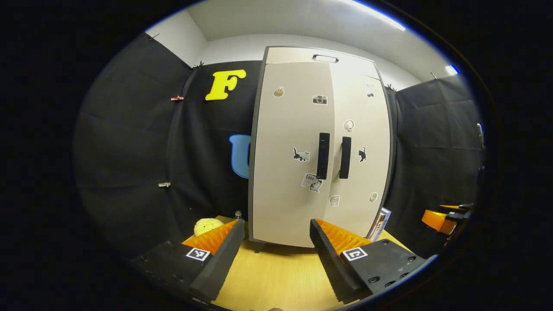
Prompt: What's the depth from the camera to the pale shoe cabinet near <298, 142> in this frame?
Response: Close to 390 mm.

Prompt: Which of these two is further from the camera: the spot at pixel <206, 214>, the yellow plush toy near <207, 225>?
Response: The spot at pixel <206, 214>, by depth.

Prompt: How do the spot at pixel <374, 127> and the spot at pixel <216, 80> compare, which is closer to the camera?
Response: The spot at pixel <374, 127> is the nearer one.

